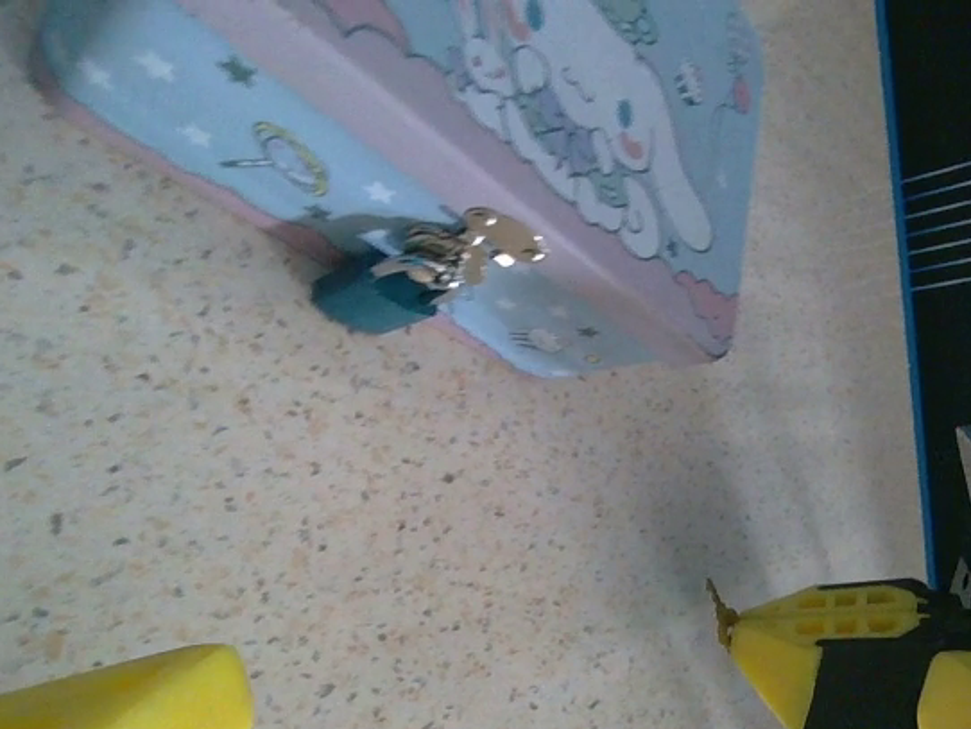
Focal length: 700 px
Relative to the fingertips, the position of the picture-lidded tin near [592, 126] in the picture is higher.
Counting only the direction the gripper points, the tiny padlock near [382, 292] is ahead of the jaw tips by 10.5 centimetres.
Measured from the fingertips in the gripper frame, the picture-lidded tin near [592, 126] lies 0.1 centimetres right, 6.2 centimetres up and 11.7 centimetres forward.
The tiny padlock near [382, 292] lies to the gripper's left.
